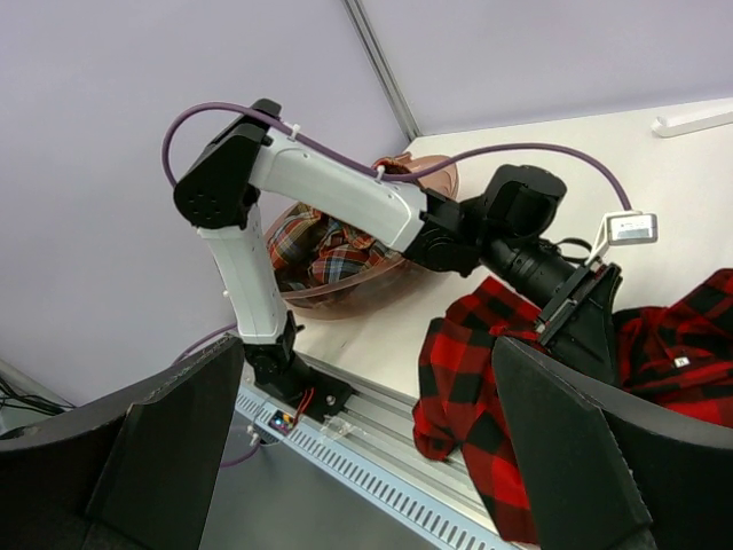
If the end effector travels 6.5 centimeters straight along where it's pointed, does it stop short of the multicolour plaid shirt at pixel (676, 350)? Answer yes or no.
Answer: Yes.
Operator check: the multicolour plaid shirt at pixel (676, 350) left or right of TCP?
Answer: right
